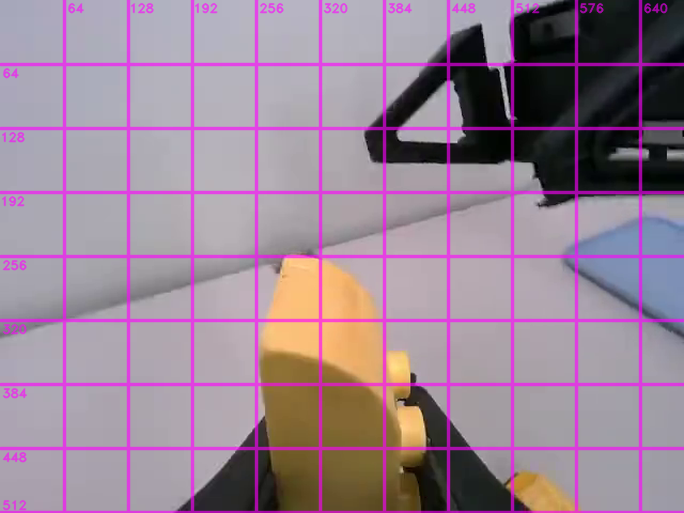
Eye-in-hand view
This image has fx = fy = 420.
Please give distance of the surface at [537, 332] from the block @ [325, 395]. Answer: It comes to 492 mm.
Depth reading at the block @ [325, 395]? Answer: It's about 55 mm away.
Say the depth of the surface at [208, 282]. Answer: Depth: 533 mm.
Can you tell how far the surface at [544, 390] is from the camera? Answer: Roughly 423 mm.
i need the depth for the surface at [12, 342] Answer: Depth: 436 mm.
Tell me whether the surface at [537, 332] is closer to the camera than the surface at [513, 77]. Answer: No
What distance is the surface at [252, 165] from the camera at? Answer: Roughly 510 mm from the viewpoint.
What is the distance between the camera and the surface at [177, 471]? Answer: Close to 338 mm.
